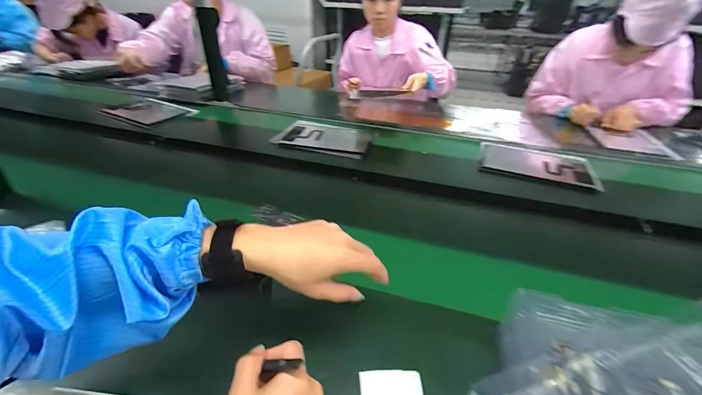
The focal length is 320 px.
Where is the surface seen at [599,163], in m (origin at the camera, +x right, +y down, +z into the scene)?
(0.663, -0.092, 0.849)

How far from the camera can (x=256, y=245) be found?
0.988 feet

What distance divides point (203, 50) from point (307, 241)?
1689mm

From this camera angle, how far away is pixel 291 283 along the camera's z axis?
312 millimetres

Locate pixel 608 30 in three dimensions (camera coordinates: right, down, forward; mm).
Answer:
(885, -575, 1096)

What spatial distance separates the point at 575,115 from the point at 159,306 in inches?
51.13

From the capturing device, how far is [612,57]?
43.45 inches

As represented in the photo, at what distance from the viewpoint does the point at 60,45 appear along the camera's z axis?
1.842 m

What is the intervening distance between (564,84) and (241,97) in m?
1.325

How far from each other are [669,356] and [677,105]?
1299 millimetres

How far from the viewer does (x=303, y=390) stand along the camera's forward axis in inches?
10.77

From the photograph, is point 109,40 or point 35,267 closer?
point 35,267

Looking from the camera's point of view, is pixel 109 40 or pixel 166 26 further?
pixel 109 40

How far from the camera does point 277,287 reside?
0.429m

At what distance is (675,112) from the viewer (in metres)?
1.140

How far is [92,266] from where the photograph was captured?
28.1 cm

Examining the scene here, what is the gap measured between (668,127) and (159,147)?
5.583 ft

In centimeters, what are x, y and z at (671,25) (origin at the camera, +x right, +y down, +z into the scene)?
(89.5, -48.2, 89.0)

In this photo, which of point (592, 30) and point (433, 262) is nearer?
point (433, 262)

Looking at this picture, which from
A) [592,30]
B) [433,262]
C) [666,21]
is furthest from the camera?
[592,30]

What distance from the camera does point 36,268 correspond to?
26.5 centimetres

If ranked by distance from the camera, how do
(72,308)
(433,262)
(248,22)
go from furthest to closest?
(248,22) > (433,262) > (72,308)

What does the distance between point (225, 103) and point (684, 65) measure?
162.0 centimetres
